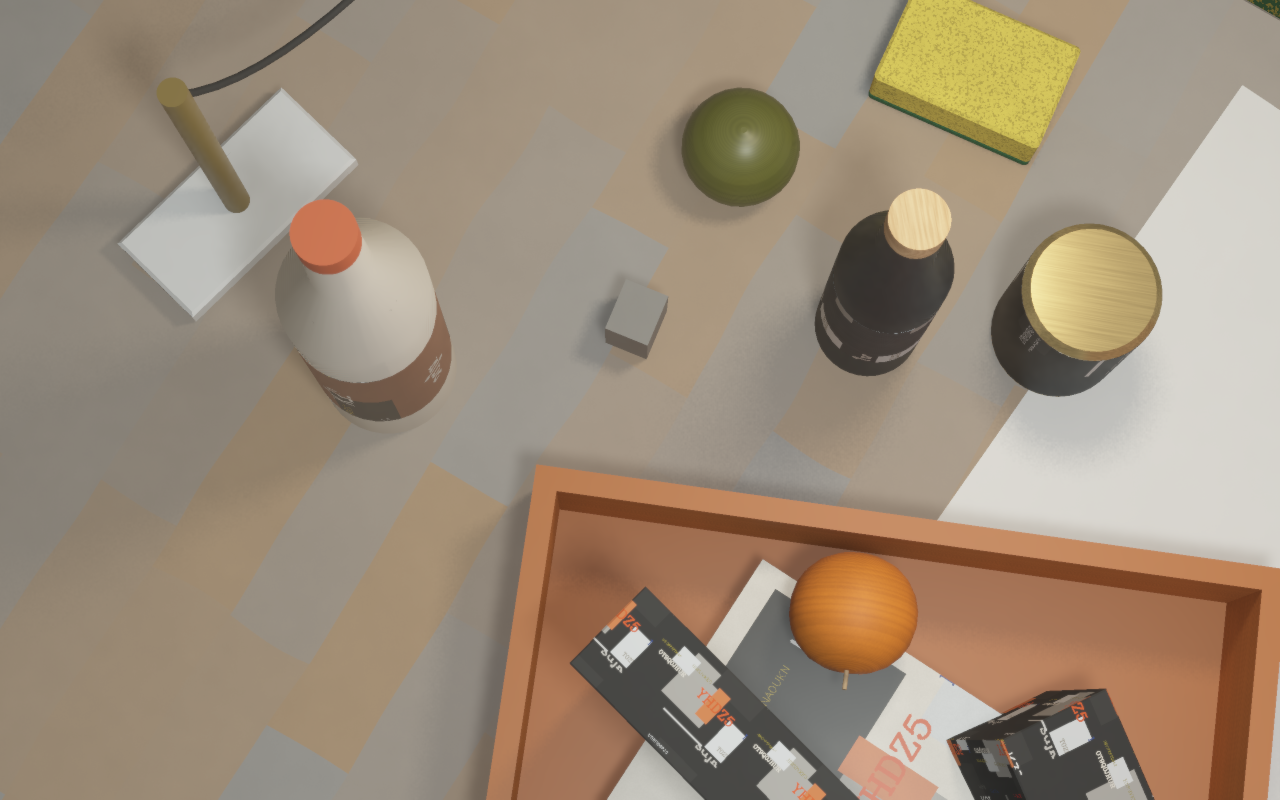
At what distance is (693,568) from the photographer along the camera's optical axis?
1289mm

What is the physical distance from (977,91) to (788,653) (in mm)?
335

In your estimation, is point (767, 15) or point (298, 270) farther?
point (767, 15)

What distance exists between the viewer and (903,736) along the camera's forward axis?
1239 mm

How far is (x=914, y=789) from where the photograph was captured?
4.049 ft

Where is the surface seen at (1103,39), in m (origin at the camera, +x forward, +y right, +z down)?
(1.352, 0.271, -0.210)

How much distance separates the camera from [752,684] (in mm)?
1243

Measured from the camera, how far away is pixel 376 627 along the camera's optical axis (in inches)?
50.58

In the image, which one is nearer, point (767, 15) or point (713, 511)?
point (713, 511)

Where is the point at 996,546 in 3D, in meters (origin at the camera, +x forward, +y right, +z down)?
(1.221, 0.188, 0.077)

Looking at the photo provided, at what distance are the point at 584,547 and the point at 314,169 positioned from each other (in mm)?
264

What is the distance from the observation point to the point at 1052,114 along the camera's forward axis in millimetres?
1306

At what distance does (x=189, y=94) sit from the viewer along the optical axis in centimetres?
112.6

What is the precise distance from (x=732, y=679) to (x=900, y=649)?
167 mm

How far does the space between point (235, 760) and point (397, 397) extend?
0.750 feet

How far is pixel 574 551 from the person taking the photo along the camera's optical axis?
50.79 inches

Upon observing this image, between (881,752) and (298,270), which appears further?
(881,752)
